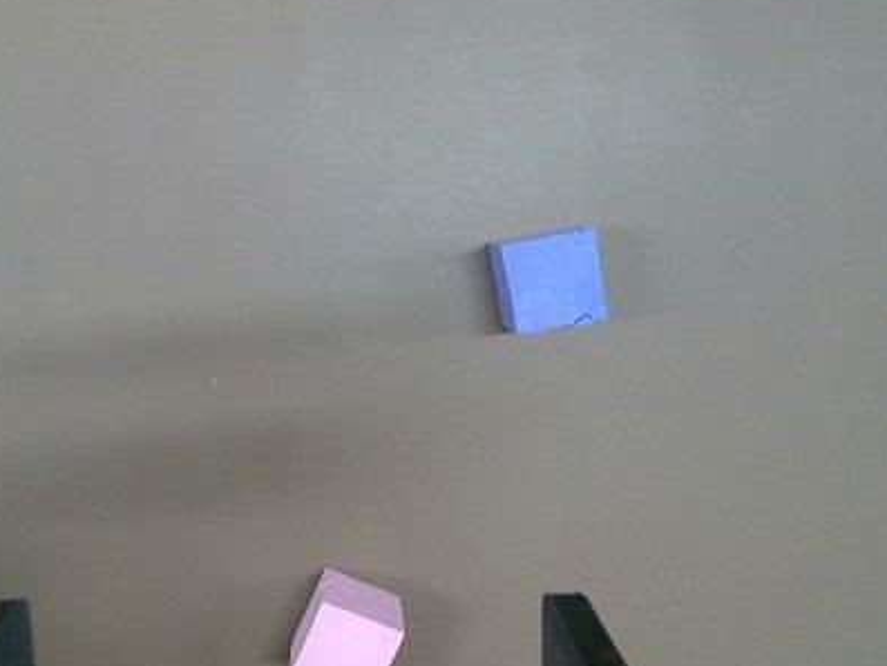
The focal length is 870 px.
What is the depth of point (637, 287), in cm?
60.9
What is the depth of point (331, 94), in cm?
60.1
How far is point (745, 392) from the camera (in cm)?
61.4
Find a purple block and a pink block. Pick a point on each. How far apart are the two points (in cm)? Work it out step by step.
Purple block: pixel (548, 276), depth: about 55.0 cm
Pink block: pixel (349, 635), depth: about 57.0 cm
Gap across the image: about 26.9 cm
Depth gap = 57.0 - 55.0 = 2.0 cm
Straight-line distance = sqrt(gap across the image^2 + depth gap^2) = sqrt(26.9^2 + 2.0^2) = 27.0 cm
